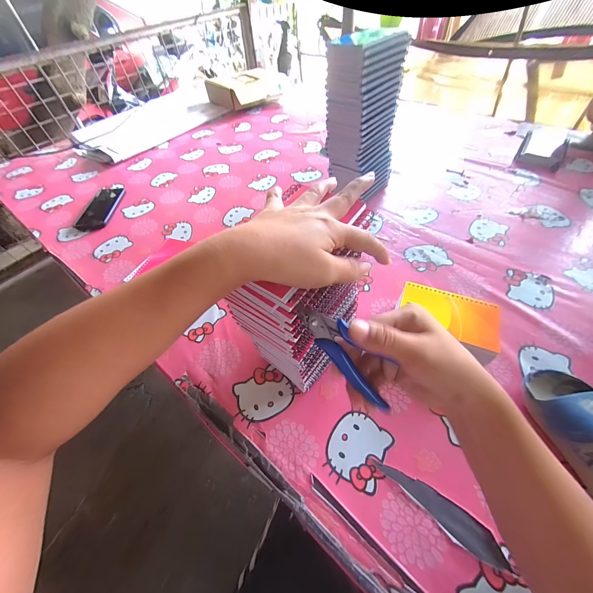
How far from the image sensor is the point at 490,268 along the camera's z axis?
49.7cm

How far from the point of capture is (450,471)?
0.312 m

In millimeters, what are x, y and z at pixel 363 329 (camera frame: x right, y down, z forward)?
(50, 24, 198)

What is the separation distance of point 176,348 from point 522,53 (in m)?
1.823

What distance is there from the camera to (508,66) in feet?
3.985

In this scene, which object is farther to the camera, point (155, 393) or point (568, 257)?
point (155, 393)

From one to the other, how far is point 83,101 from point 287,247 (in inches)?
57.08

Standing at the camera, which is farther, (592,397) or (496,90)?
(496,90)

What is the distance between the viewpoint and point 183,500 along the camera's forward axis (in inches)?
40.13

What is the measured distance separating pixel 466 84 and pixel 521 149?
95.0 centimetres

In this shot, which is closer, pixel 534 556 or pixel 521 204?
pixel 534 556

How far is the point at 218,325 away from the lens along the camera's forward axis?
1.498ft

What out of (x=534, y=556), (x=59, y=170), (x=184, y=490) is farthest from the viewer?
(x=184, y=490)

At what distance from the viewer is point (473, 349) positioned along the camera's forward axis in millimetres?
353

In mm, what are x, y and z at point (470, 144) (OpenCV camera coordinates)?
(524, -456, 796)

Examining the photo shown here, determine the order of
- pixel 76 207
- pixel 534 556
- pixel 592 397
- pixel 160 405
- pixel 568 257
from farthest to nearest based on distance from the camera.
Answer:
pixel 160 405
pixel 76 207
pixel 568 257
pixel 592 397
pixel 534 556

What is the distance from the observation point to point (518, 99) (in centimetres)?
124.8

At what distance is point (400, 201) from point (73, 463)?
1534 mm

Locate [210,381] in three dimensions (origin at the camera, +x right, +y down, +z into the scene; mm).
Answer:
(-128, 127, 395)

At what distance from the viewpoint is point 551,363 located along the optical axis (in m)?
0.376

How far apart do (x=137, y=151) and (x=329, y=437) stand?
1.043 meters

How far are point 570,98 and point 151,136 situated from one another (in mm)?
1812

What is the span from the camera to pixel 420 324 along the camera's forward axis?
211mm
